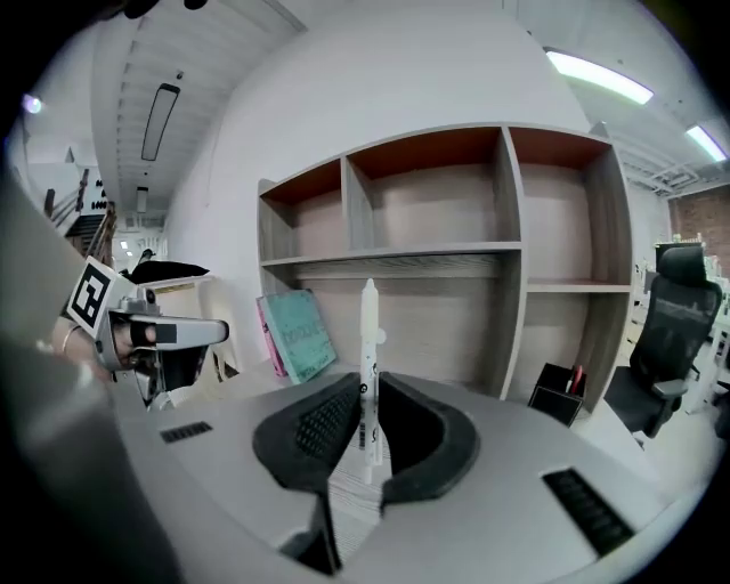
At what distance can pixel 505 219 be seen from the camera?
260 mm

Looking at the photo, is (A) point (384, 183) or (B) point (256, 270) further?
(B) point (256, 270)

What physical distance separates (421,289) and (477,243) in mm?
192

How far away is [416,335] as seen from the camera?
1.423ft

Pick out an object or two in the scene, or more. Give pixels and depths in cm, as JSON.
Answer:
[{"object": "white pen", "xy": [368, 354], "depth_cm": 11.7}]

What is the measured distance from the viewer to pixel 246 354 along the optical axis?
2.840 feet

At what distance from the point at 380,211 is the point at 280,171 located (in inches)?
18.90

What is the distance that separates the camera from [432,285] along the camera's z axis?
1.301 ft

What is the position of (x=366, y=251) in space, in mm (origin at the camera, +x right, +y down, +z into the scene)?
(-5, -74, 315)

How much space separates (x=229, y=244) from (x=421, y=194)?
984mm

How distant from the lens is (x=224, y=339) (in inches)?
6.03

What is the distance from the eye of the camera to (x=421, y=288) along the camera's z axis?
0.409 m

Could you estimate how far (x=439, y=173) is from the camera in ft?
1.137

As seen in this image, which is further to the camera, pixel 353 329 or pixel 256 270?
pixel 256 270

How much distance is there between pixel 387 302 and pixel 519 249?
31.8cm

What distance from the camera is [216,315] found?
1.014m

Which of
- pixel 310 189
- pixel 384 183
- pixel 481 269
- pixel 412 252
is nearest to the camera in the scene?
pixel 412 252

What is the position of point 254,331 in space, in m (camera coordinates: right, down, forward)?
(-0.582, 0.204, 0.771)
